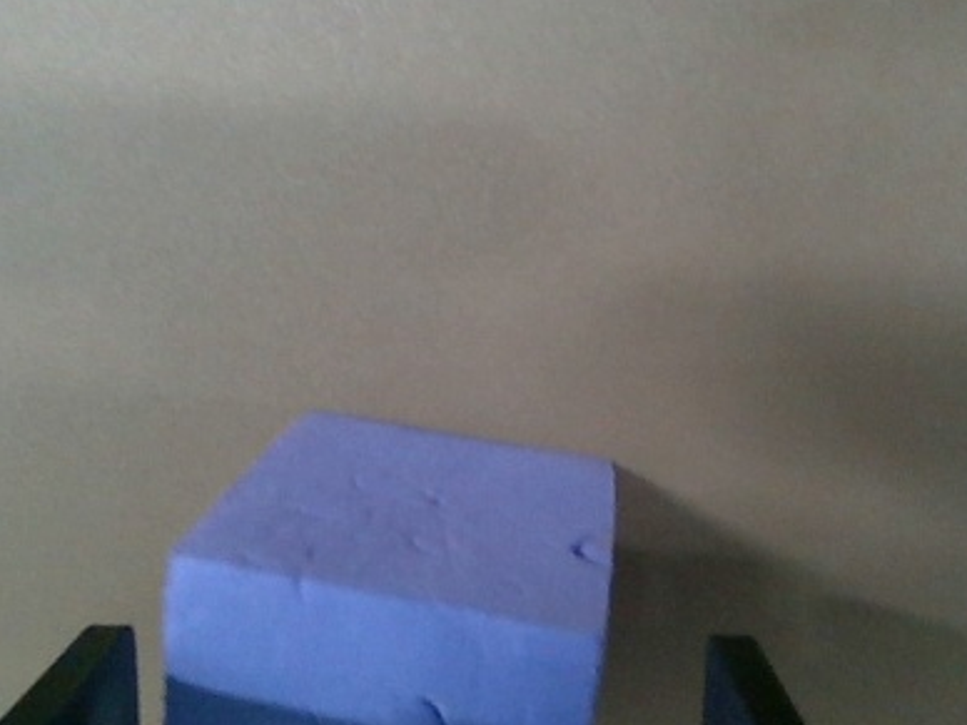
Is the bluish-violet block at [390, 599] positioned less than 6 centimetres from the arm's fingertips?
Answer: yes
